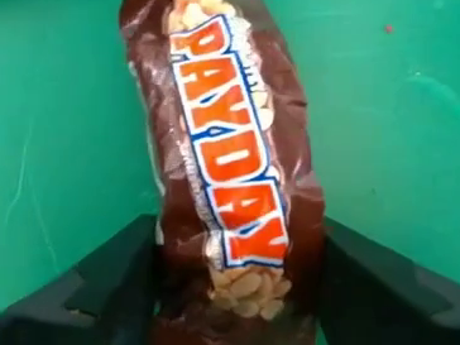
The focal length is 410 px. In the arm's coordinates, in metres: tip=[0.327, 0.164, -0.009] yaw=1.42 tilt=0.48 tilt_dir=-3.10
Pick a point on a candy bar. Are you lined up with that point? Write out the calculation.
Candy bar: pixel (225, 171)
Where the gripper would land: (227, 239)
Offset right in the picture ≈ 0.000 m
Offset up in the picture ≈ 0.015 m
Picture right, in the arm's axes = (cos(yaw), sin(yaw)) = (cos(1.42), sin(1.42)) = (0.150, 0.989)
Picture up, in the arm's axes = (-sin(yaw), cos(yaw)) = (-0.989, 0.150)
Move = offset right · picture right + offset up · picture up = 0.000 · (0.150, 0.989) + 0.015 · (-0.989, 0.150) = (-0.015, 0.002) m
New position = tip + move = (0.327, 0.164) + (-0.015, 0.002) = (0.312, 0.166) m
Distance to move = √((-0.015)² + 0.002²) = 0.015 m
Lined up (within 0.02 m)? 0.015 < 0.02, so yes
